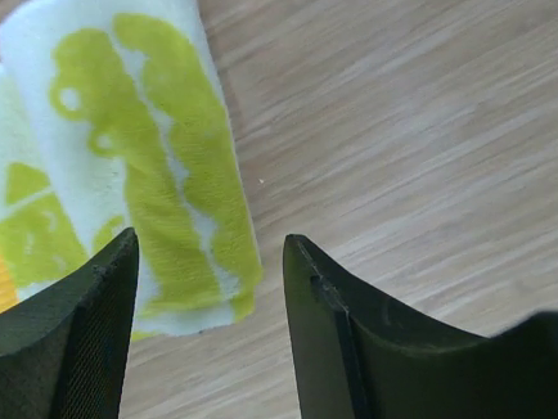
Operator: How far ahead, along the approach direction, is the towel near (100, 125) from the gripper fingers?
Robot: 0.050 meters
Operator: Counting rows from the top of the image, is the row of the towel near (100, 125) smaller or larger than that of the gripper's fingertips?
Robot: smaller
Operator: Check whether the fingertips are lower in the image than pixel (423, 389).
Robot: no
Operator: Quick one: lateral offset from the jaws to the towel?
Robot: 0.041 meters left
